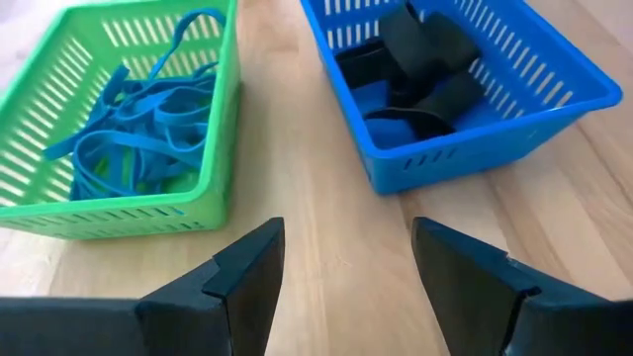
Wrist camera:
distance camera to the spot at pixel 465,222 ... 168 millimetres.
the spot at pixel 84,80 vs the spot at pixel 274,251 nearer camera ... The spot at pixel 274,251.
the spot at pixel 578,16 range from camera ... 255 millimetres.
